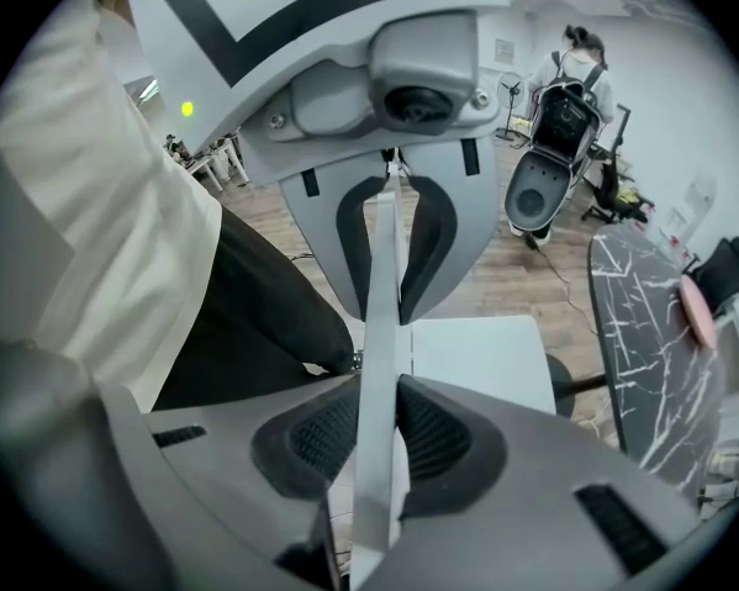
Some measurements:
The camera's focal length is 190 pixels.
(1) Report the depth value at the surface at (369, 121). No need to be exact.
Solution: roughly 106 millimeters
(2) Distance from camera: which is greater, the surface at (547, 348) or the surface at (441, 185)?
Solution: the surface at (547, 348)
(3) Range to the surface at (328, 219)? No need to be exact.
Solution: roughly 112 millimeters
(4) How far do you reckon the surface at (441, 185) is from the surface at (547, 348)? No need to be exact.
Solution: roughly 1179 millimeters
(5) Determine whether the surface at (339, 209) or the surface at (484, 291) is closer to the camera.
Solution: the surface at (339, 209)
